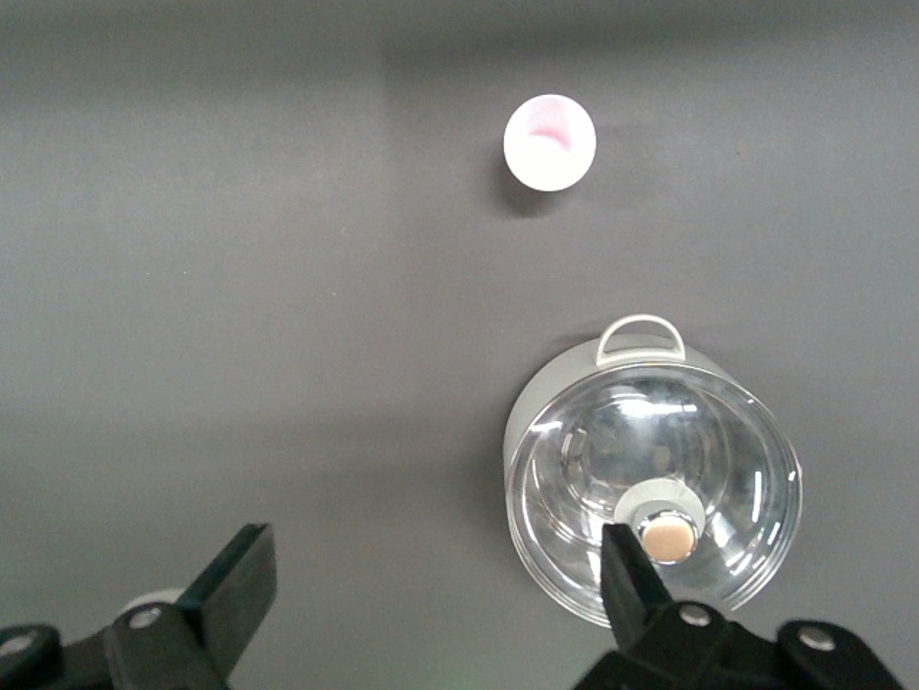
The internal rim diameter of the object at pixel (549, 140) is 2.7 in.
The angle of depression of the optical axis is 79 degrees.
